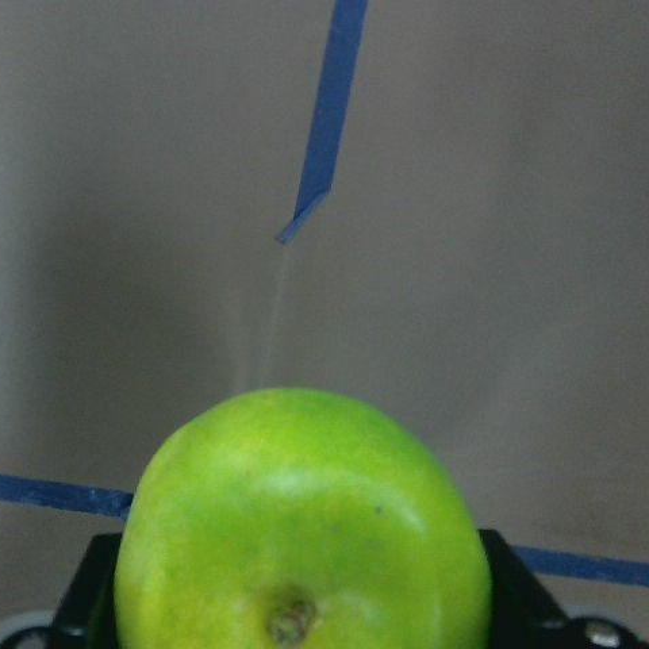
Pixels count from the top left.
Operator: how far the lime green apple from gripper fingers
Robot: roughly 5.0 centimeters
